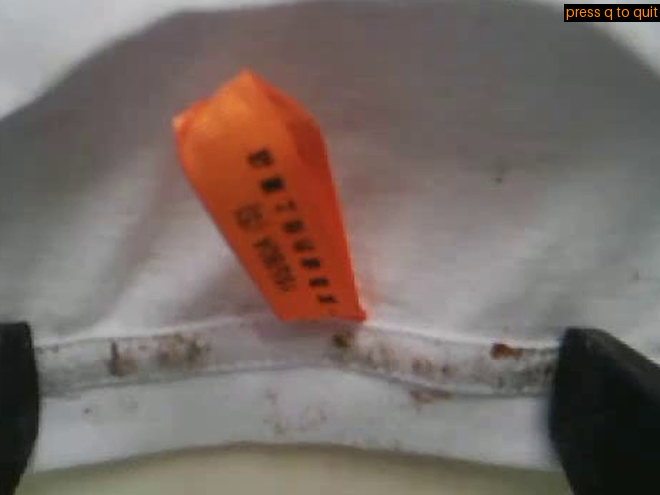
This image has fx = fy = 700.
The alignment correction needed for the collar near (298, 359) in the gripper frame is 0.1 cm to the left and 0.4 cm up.
